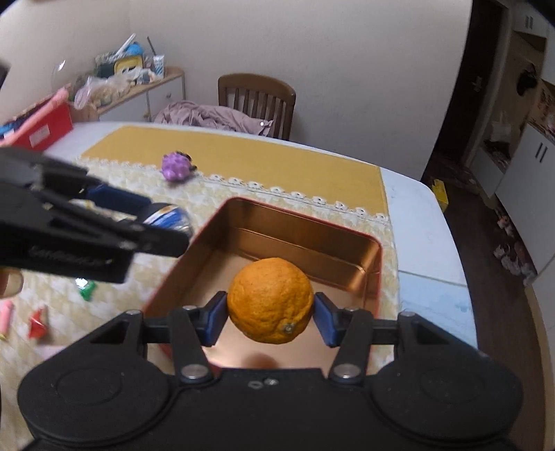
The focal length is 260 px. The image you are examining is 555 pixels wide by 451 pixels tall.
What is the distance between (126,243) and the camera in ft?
0.330

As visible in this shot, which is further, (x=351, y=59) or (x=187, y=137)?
(x=351, y=59)

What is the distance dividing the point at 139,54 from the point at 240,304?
1.291m

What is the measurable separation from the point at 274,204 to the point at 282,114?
77.2cm

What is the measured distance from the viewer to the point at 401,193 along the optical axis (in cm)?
44.7

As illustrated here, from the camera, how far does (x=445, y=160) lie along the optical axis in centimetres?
228.2

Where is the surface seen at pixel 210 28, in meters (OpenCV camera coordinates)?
(-0.282, -0.967, 0.883)

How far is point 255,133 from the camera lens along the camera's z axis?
891 mm

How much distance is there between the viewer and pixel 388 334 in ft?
0.287

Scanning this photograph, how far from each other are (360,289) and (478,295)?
1.488 meters

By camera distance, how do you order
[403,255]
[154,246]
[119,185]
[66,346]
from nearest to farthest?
1. [154,246]
2. [66,346]
3. [403,255]
4. [119,185]

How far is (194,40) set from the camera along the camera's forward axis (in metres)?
0.937

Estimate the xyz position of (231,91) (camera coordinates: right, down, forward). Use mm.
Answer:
(-195, -703, 1097)

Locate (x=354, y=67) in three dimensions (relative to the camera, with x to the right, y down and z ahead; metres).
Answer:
(0.359, -0.733, 0.897)

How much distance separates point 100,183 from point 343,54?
111.3cm

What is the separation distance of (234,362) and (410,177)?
1.299m

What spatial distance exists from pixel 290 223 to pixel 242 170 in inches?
7.74

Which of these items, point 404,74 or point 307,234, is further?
point 404,74

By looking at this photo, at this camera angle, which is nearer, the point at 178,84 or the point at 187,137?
the point at 187,137

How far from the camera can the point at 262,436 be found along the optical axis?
0.038 metres

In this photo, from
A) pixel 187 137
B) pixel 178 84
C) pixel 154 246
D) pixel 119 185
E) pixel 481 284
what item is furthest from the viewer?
pixel 481 284

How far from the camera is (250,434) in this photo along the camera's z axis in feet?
0.125

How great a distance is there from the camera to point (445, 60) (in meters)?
0.726
